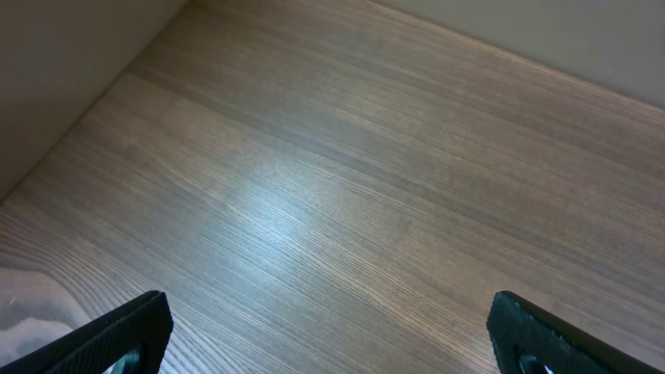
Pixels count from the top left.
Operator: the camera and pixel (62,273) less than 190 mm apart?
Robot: No.
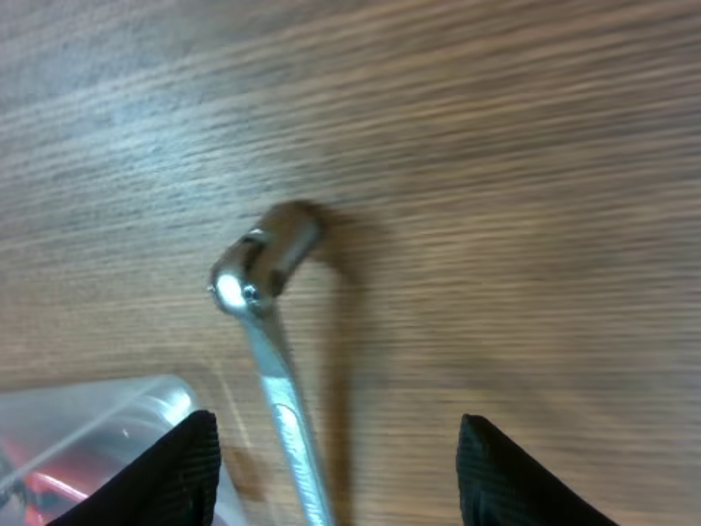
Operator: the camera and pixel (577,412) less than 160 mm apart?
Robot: Yes.
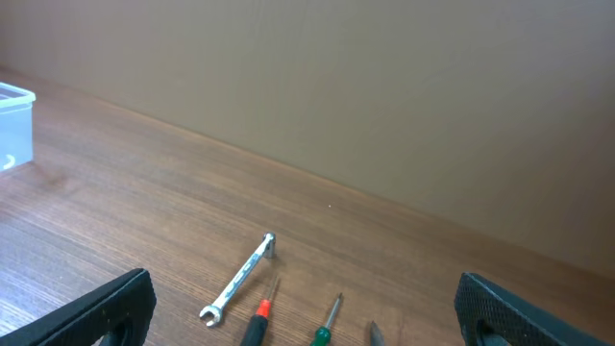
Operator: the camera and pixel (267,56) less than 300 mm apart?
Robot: No.
